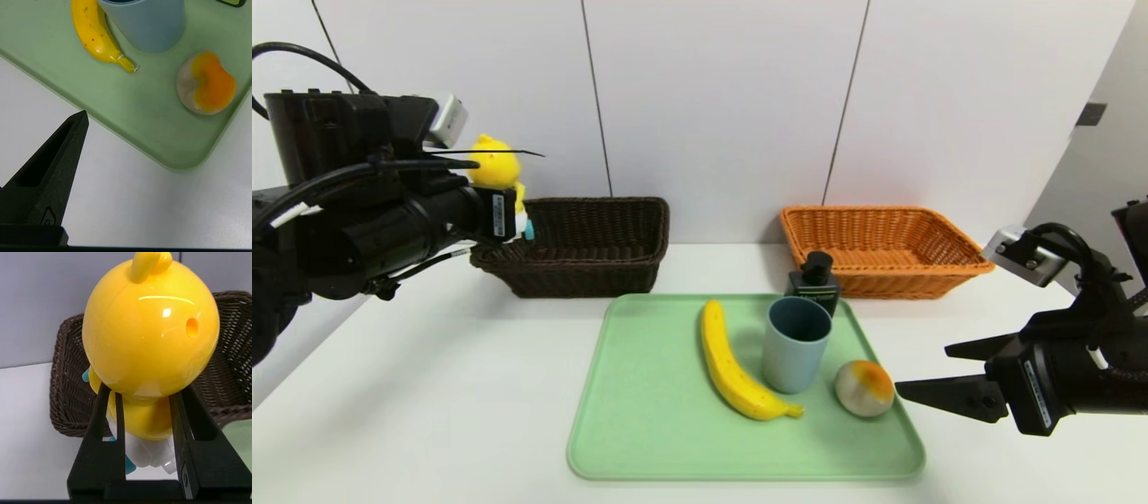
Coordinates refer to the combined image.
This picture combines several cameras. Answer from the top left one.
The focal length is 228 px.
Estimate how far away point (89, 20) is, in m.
0.238
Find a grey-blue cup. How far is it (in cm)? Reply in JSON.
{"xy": [145, 24], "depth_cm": 18.4}
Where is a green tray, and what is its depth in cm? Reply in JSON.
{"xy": [145, 119], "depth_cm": 25.3}
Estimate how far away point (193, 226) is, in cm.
23.6
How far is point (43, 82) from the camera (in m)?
0.283
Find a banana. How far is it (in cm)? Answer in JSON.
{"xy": [91, 31], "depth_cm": 23.9}
